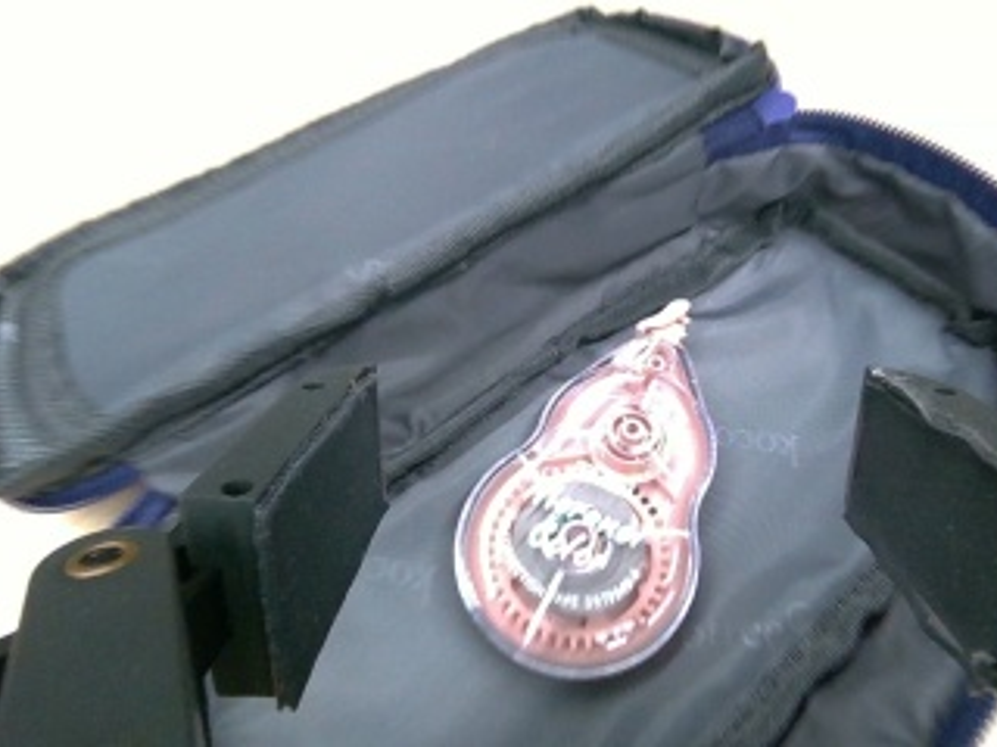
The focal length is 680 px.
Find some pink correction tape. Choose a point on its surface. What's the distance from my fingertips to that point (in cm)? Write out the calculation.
Where the fingertips would meet: at (619, 412), depth ≈ 11.2 cm
Pink correction tape: at (577, 549), depth ≈ 15.3 cm
Forward = object depth - fingertip depth = 15.3 - 11.2 = 4.1 cm
Right of the fingertips ≈ -0.5 cm
Down from the fingertips ≈ 3.4 cm
Total distance = √(forward² + right² + down²) = √(4.1² + (-0.5)² + 3.4²) = 5.3 cm
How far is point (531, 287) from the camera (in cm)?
17.2
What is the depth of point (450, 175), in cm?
17.4
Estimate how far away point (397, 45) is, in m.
0.26
